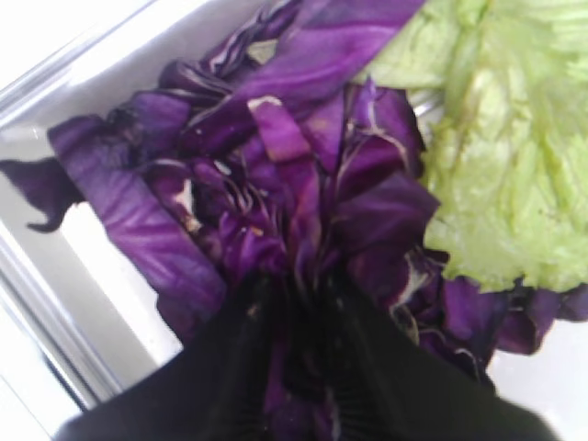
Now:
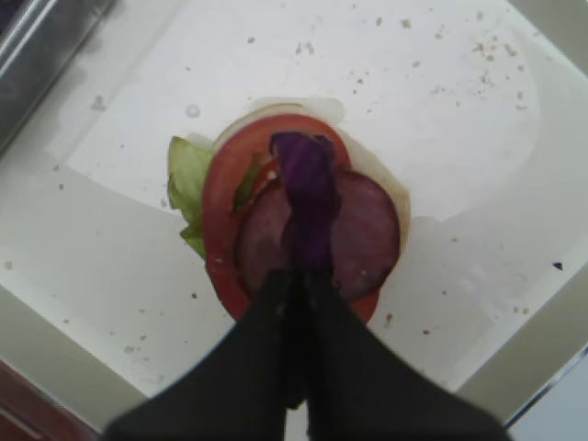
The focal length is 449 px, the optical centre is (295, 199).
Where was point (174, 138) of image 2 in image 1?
out of view
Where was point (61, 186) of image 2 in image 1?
out of view
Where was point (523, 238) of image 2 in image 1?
out of view
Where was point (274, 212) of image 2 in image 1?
out of view
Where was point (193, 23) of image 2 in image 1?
out of view
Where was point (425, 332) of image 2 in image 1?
out of view
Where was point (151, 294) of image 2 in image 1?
out of view
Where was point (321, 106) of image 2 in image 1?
out of view
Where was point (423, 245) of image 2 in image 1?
out of view
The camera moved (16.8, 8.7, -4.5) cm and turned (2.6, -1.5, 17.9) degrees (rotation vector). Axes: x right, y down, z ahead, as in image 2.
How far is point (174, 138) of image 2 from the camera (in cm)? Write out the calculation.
Same point in image 1: out of view, so can't triangulate
Depth ≈ 17.6 cm
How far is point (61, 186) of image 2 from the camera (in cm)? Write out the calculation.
Same point in image 1: out of view, so can't triangulate
Depth ≈ 19.5 cm
